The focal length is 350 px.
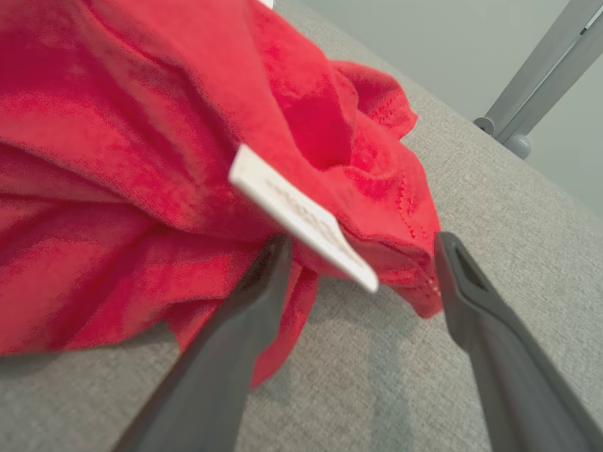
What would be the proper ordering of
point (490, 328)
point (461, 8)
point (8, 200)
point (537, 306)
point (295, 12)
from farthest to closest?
point (461, 8)
point (295, 12)
point (537, 306)
point (8, 200)
point (490, 328)

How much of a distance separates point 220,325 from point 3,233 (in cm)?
6.0

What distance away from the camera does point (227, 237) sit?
10.6 centimetres

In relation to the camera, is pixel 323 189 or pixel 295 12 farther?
pixel 295 12

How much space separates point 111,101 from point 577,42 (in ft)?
1.76

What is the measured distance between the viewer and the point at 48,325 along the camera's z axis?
0.10 metres

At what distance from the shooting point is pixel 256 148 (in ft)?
0.30

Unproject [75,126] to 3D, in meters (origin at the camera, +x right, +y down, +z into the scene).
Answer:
(-0.052, -0.023, 0.088)

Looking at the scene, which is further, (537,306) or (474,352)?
(537,306)

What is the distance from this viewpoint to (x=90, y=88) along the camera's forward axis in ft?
0.29

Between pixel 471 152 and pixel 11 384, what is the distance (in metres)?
0.25

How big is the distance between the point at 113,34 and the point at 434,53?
1.734ft

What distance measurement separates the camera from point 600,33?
1.234 ft

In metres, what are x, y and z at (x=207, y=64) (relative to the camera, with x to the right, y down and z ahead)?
(-0.022, -0.039, 0.086)

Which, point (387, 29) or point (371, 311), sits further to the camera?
point (387, 29)

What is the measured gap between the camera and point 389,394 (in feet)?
0.40

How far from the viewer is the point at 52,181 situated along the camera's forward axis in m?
0.09

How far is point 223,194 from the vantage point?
9.6 centimetres

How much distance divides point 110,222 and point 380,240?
7.6 cm

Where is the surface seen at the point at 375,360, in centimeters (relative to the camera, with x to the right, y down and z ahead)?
(2.7, 4.8, 12.6)

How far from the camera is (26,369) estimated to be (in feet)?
0.35

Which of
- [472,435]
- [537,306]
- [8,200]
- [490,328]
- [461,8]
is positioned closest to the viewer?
[490,328]

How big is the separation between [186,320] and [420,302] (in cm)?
7.8
